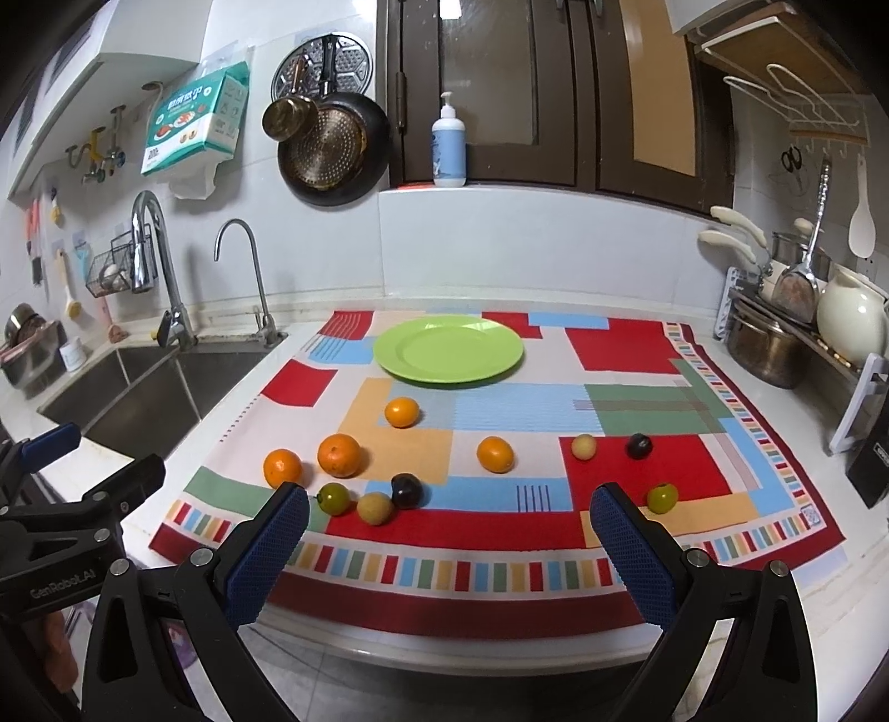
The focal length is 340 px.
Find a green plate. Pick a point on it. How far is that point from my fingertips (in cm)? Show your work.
Where the fingertips would meet: pixel (452, 476), depth ≈ 12.9 cm
Green plate: pixel (430, 349), depth ≈ 51.6 cm
Ahead = object depth − fingertip depth = 51.6 − 12.9 = 38.7 cm
Right of the fingertips ≈ -2.9 cm
Down from the fingertips ≈ -8.6 cm
Straight-line distance = √(ahead² + right² + down²) = √(38.7² + (-2.9)² + (-8.6)²) = 39.7 cm
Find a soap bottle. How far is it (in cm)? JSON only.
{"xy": [449, 131], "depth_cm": 47.0}
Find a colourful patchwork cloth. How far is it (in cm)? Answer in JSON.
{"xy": [501, 557], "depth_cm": 23.0}
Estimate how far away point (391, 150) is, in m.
0.492
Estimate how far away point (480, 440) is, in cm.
34.6
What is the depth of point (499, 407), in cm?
39.5
